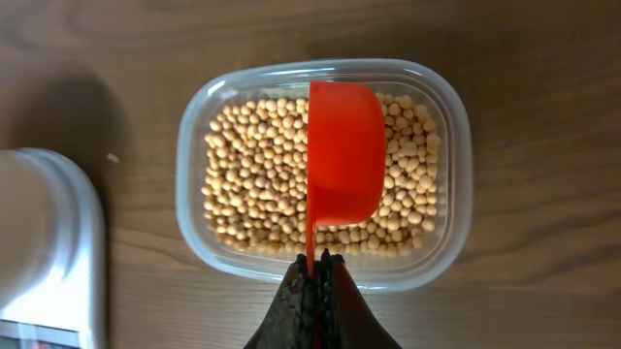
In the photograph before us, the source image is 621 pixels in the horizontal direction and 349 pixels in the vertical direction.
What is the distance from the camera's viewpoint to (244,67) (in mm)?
260

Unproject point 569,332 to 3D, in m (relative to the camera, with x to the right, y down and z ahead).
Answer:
(0.159, 0.097, 0.190)

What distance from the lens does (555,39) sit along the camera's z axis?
0.650 ft

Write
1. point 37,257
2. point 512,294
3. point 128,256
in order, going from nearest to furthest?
1. point 512,294
2. point 37,257
3. point 128,256

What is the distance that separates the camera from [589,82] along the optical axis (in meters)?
0.192

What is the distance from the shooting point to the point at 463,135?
14.6cm

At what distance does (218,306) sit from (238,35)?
8.94 inches

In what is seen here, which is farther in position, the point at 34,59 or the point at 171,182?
the point at 34,59

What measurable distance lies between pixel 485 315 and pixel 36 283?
0.350 m

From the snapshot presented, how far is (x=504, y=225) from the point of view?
0.202m

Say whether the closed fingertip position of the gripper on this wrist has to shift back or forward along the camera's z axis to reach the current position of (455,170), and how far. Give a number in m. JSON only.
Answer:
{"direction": "forward", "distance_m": 0.055}

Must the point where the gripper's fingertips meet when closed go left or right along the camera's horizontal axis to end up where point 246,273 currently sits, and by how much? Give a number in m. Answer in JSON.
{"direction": "left", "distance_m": 0.033}

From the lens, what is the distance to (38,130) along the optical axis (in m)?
0.325

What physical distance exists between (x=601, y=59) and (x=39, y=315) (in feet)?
1.570

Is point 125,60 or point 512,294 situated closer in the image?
point 512,294

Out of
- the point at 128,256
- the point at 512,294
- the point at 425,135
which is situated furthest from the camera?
the point at 128,256

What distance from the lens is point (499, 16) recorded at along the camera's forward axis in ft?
0.682

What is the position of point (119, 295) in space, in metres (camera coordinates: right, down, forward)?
(-0.173, 0.113, 0.288)

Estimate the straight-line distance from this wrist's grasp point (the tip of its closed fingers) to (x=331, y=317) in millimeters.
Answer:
33

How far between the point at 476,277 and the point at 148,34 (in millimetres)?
336

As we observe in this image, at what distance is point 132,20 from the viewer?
29.6 cm

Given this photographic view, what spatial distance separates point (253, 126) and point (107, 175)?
190 mm

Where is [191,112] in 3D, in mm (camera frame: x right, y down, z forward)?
(-69, -36, 187)

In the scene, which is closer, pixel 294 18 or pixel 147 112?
pixel 294 18

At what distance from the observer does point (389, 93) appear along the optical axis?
6.88 inches

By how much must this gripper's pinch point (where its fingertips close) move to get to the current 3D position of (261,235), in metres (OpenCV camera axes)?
(-0.027, 0.003, 0.095)

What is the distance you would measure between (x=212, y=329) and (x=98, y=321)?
0.111 meters
